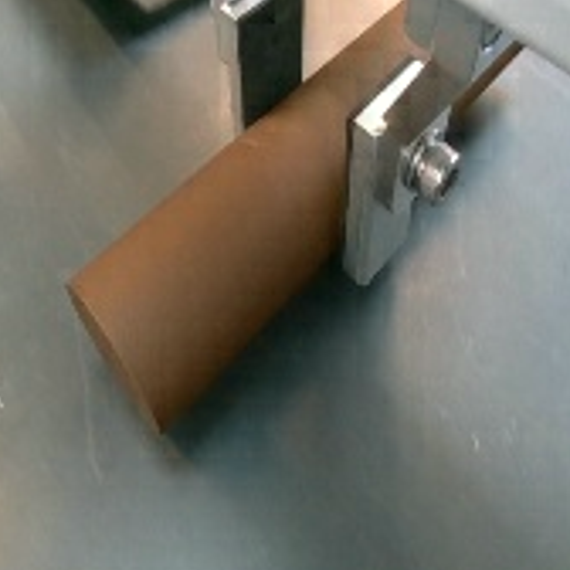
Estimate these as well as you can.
### What depth would a depth sensor at the camera report for the point at (276, 364)?
A: 138 mm
B: 233 mm
C: 393 mm
A

### What depth would a depth sensor at the camera report for the point at (127, 242)?
A: 277 mm
B: 127 mm
C: 58 mm
D: 605 mm
B

### What depth would a depth sensor at the camera report for the point at (239, 300)?
A: 189 mm
B: 128 mm
B

### What depth would a depth sensor at the camera report for the point at (497, 449)?
A: 65 mm
B: 126 mm
B

